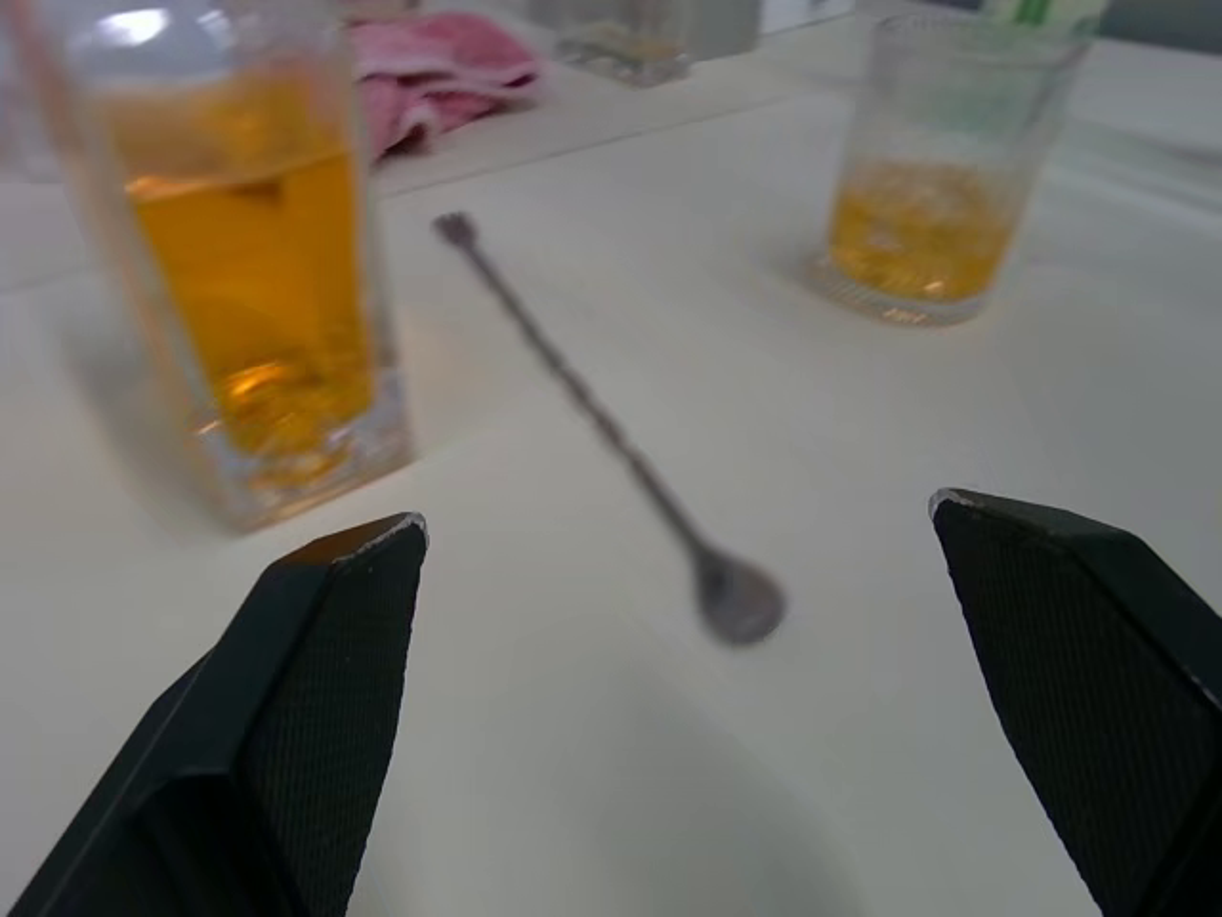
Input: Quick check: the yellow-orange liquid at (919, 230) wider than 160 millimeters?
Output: nope
